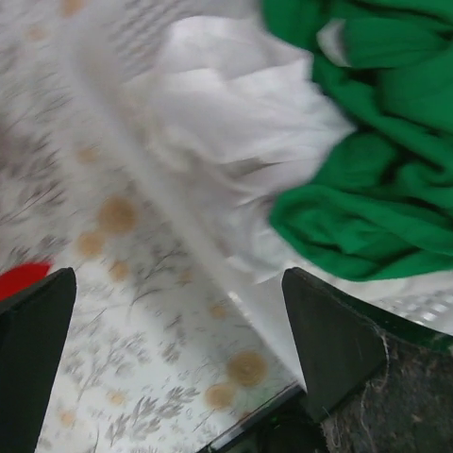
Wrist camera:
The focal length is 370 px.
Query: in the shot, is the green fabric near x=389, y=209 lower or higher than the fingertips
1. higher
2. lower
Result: 1.
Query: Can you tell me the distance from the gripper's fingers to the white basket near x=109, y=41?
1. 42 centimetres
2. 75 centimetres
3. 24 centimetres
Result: 3.
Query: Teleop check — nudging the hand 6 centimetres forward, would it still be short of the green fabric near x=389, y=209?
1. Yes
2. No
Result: 1.
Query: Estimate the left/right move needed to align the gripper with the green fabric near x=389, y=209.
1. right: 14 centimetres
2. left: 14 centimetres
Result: 1.
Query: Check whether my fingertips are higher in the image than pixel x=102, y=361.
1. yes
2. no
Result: 1.
